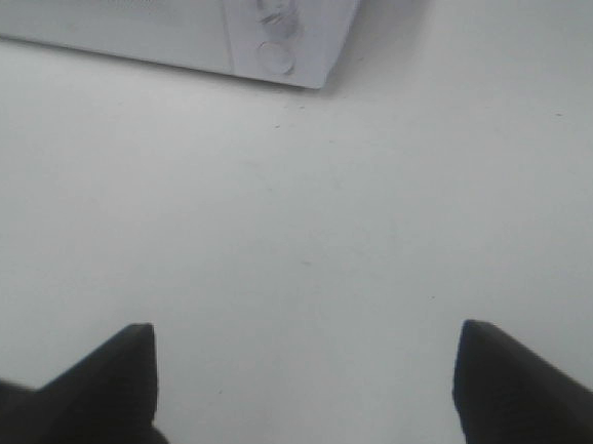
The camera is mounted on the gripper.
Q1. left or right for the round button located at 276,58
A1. Left, judging by the image.

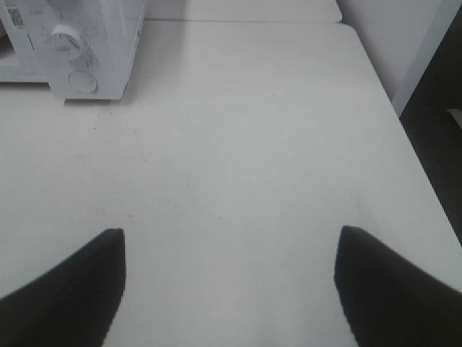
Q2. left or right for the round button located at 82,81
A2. Left, judging by the image.

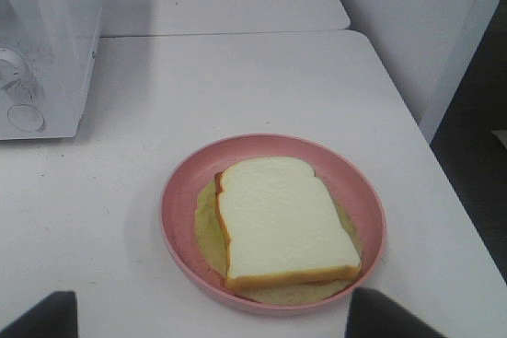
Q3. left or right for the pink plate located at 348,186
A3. Right, judging by the image.

